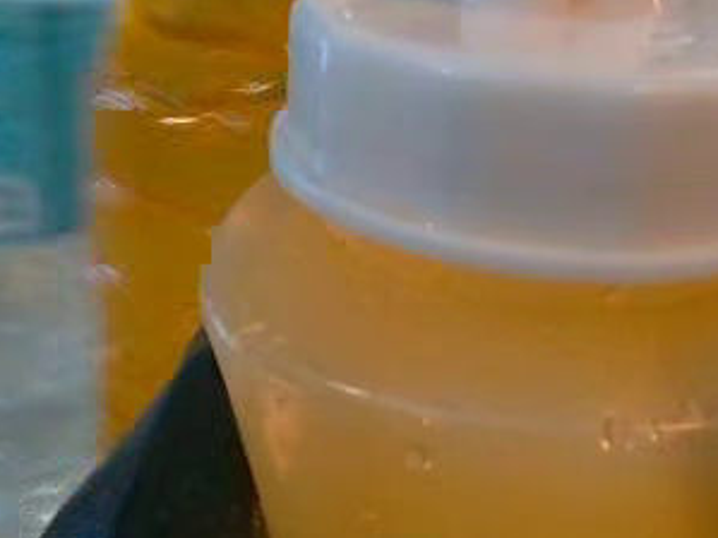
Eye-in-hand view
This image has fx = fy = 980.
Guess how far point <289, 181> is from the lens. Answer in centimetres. 6.5
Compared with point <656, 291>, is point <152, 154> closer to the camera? Nope
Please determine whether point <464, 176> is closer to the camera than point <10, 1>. Yep
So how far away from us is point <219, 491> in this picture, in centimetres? 6.1
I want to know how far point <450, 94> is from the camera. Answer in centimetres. 5.5
